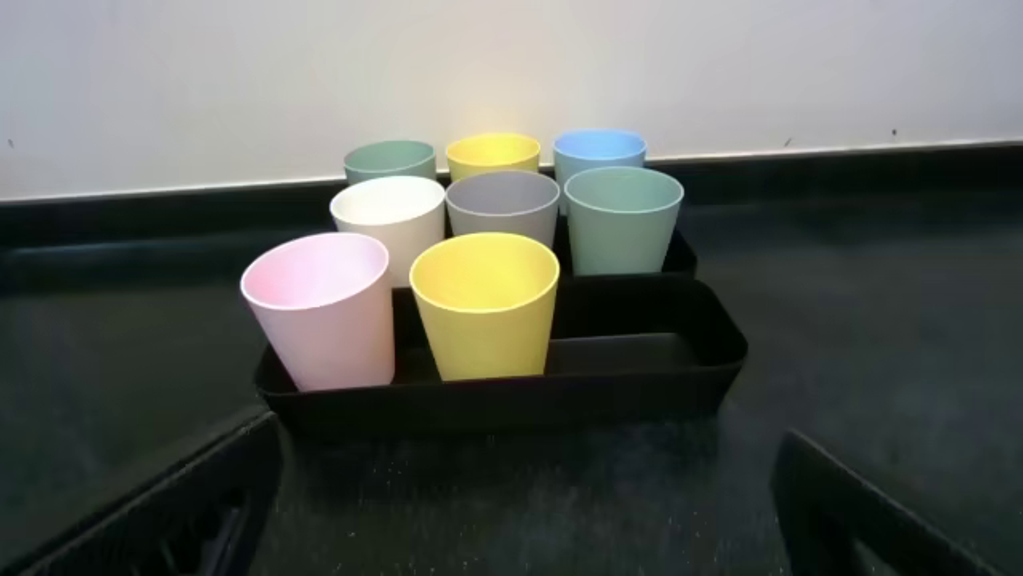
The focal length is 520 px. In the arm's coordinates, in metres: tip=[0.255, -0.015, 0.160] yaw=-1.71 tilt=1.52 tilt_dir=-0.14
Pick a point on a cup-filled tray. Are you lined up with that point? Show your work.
Cup-filled tray: at (528, 399)
Going straight down, the gripper lands: below the image
Error right in the image: about 0.001 m
Error up in the image: about 0.139 m
Image right, in the arm's axes = (cos(yaw), sin(yaw)) = (cos(-1.71), sin(-1.71)) = (-0.139, -0.990)
Image up, in the arm's axes = (-sin(yaw), cos(yaw)) = (0.990, -0.139)
Move = error right * image right + error up * image up = 0.001 * (-0.139, -0.990) + 0.139 * (0.990, -0.139) = (0.137, -0.020) m
Goal = tip + move = (0.255, -0.015) + (0.137, -0.020) = (0.392, -0.035) m
Length of the move = sqrt(0.137^2 + (-0.020)^2) = 0.138 m
Lined up (within 0.02 m)? 0.138 >= 0.02, so no
